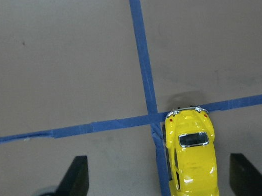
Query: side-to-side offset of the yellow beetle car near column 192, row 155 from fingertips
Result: right 3.5 cm
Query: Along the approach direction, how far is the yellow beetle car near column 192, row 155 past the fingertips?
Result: around 4.7 cm
